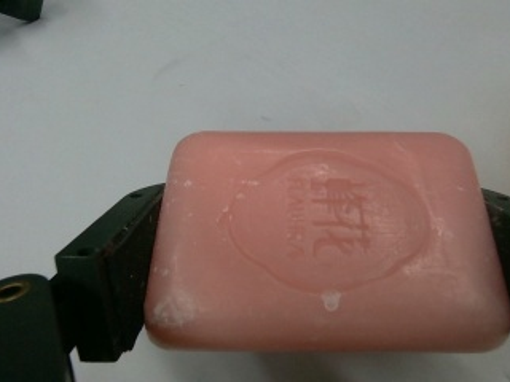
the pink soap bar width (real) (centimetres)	5
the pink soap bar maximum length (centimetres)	7
